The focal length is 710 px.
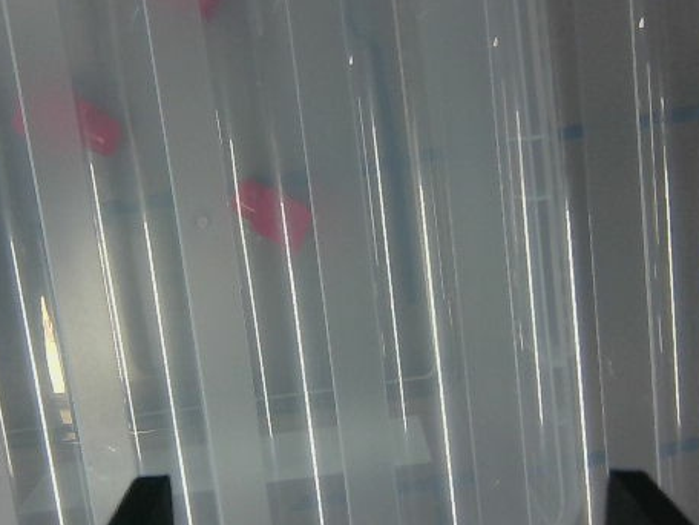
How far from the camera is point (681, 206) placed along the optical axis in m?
0.50

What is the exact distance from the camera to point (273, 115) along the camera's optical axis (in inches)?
18.81

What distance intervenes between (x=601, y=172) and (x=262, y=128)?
0.24 m

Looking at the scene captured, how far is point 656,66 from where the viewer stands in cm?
48.4

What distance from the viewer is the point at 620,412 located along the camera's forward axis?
0.53 metres

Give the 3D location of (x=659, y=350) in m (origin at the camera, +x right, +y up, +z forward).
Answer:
(0.225, -0.064, 0.521)

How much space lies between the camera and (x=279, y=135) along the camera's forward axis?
480mm

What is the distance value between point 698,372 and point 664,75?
21.5 centimetres

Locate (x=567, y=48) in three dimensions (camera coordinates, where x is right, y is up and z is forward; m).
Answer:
(0.149, 0.146, 0.480)

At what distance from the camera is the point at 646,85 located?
19.12 inches

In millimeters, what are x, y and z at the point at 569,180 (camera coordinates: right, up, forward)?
(154, 58, 497)

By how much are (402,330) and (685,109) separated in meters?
0.25

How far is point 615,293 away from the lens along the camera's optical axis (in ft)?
1.68

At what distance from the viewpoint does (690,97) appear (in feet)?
1.60

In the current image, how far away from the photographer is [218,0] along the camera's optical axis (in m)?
0.46

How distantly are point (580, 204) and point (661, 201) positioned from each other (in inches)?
2.26

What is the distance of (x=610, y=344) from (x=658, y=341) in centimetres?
3.5
